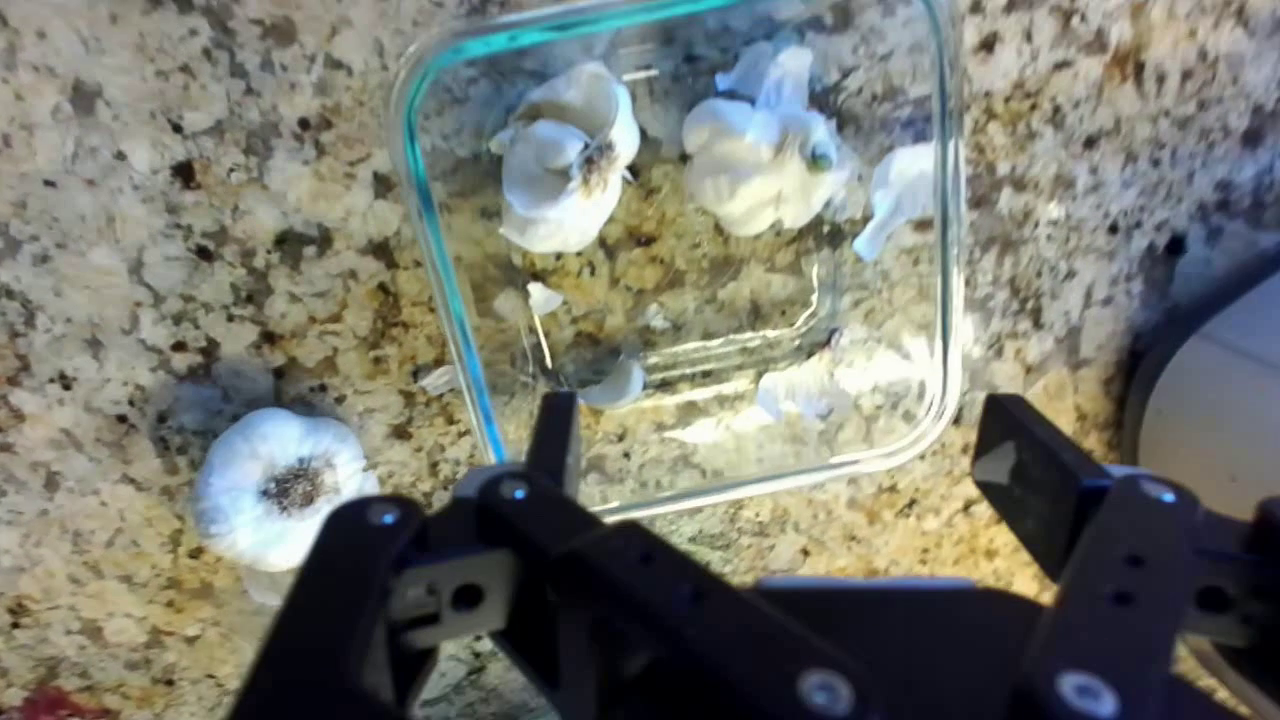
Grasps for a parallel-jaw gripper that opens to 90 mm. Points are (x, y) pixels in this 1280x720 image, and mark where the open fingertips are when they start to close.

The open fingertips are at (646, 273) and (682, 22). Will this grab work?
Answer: No

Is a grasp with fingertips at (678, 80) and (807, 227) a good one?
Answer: Yes

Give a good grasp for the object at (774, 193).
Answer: [[701, 245], [801, 72]]

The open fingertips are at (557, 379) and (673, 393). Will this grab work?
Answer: Yes

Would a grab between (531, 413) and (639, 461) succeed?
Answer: No

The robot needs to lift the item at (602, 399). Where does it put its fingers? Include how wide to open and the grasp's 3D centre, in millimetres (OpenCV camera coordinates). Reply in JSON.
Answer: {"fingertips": [[587, 353], [646, 405]], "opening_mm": 34, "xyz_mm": [-11, 7, 300]}

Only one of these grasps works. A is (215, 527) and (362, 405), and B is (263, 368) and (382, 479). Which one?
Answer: A

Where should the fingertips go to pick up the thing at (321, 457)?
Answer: [[194, 419], [374, 512]]

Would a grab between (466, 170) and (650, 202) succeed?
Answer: Yes

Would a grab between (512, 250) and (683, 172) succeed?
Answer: No

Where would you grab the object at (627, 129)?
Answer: [[485, 99], [639, 214]]

